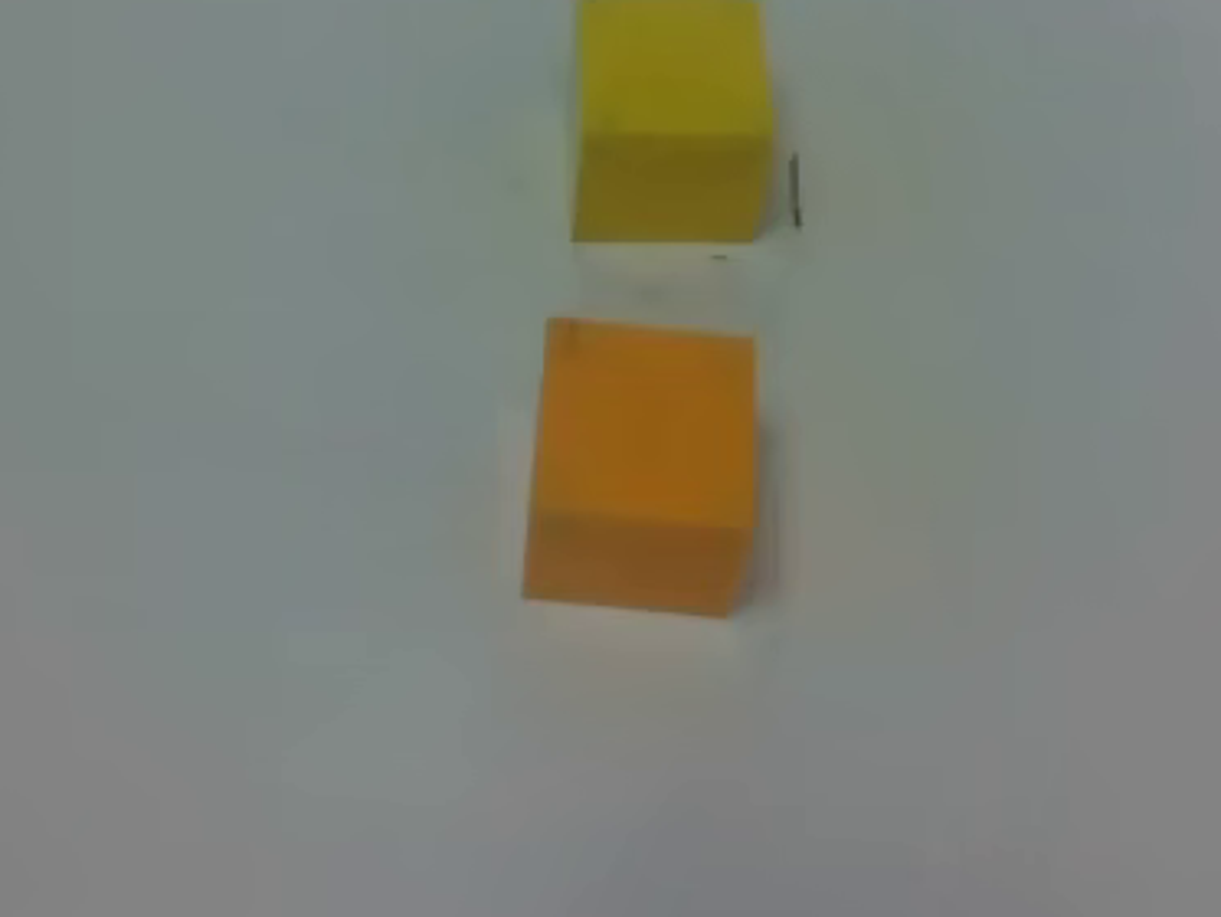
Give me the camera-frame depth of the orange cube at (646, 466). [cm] 35.6 centimeters
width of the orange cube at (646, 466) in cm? 4.1 centimeters
